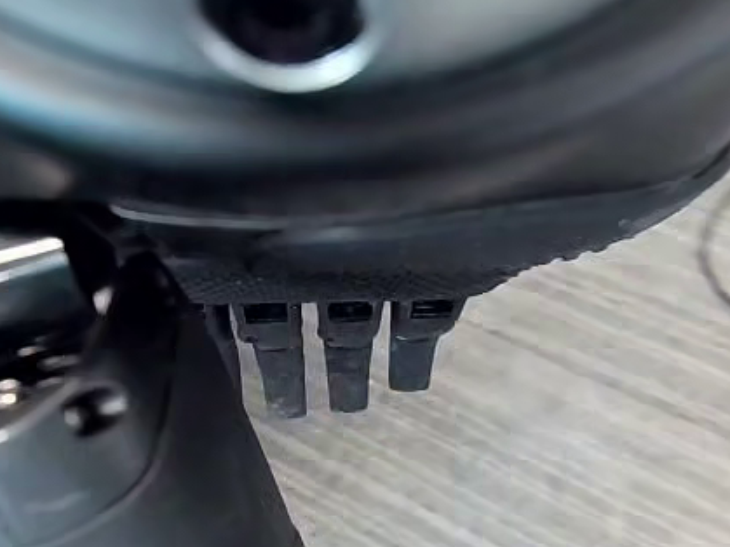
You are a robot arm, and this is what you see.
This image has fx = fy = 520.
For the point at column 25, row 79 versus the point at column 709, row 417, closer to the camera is the point at column 25, row 79.
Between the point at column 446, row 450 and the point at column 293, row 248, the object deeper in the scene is the point at column 446, row 450.
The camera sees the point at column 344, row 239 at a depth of 7.1 cm.
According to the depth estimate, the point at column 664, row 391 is 56.3 cm from the camera.
